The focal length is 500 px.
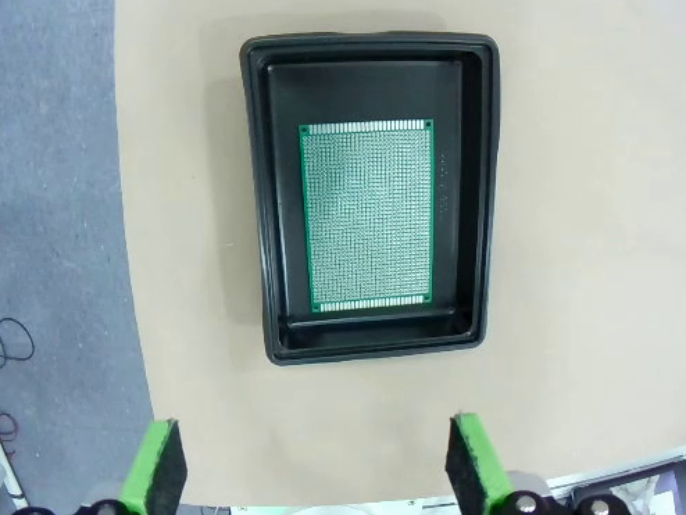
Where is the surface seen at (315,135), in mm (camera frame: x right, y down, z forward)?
(-15, -71, 282)

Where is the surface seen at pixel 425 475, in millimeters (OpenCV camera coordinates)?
(71, 182, 388)

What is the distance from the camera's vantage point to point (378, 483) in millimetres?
386

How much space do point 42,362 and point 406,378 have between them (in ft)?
4.321

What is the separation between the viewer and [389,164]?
0.293 metres

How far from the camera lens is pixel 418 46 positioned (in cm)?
24.7

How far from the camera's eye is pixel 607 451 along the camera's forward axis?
411mm

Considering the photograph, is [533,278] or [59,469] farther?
[59,469]

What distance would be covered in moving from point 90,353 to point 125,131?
119.8cm

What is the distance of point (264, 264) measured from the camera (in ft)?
0.895

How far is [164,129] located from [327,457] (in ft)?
0.878

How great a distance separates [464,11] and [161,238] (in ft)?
0.757

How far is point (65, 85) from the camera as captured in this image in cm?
101.4

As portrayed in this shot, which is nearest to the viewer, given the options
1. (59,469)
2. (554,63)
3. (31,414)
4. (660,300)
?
(554,63)

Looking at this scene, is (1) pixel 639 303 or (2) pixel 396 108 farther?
(1) pixel 639 303

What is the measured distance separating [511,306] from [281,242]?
0.552 feet

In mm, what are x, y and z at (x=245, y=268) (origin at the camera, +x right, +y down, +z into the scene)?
(-61, 7, 309)

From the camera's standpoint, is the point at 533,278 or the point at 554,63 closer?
the point at 554,63

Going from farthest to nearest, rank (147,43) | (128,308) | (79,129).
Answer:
(128,308), (79,129), (147,43)

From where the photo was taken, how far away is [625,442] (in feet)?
1.346

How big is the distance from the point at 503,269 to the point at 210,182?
199 mm

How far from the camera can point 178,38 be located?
0.840 feet

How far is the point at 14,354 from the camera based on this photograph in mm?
1240
